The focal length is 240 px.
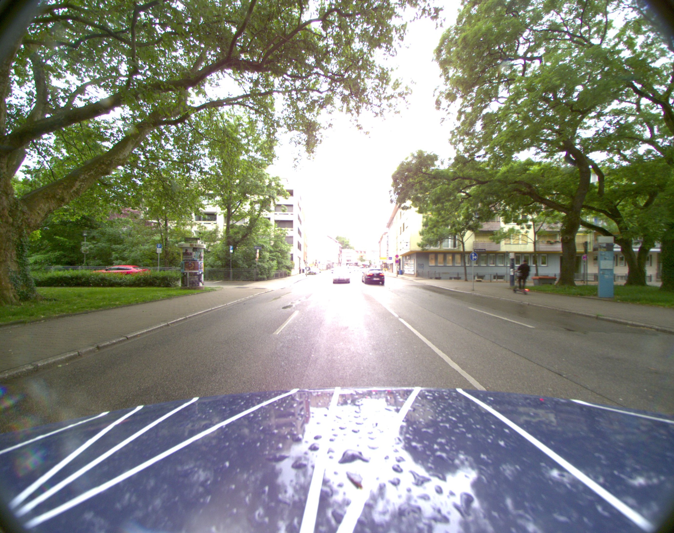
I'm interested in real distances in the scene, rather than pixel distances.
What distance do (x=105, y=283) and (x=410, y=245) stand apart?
3179 centimetres

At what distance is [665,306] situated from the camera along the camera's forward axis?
28.3ft

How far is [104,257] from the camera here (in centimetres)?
2885

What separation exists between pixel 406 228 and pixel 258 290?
27965mm

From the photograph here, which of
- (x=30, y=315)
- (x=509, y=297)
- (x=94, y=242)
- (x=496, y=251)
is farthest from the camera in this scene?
(x=496, y=251)

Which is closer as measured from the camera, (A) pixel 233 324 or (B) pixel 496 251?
(A) pixel 233 324

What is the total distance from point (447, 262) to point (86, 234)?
1679 inches

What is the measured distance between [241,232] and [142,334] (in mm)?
21850

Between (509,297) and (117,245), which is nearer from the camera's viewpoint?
(509,297)

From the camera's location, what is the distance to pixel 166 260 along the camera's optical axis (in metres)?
26.4

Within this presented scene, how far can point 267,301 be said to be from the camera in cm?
1165

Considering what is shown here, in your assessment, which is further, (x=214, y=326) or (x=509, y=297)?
(x=509, y=297)

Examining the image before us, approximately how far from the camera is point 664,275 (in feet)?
38.1

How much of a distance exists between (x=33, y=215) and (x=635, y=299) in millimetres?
22115

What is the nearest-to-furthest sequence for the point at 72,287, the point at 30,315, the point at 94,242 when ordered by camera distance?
1. the point at 30,315
2. the point at 72,287
3. the point at 94,242

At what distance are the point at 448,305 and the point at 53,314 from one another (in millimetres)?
13447

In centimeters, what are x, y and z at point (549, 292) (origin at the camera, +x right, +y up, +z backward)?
(1183, -128, -1326)

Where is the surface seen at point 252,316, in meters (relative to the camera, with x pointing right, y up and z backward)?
(-2.99, -1.65, -8.26)

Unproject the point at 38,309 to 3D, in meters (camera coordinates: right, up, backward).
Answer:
(-9.08, -1.23, -7.16)

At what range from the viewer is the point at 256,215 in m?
29.1

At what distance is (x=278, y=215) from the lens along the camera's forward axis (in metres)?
45.9

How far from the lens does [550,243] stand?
33368mm

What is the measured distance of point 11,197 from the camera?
712 cm
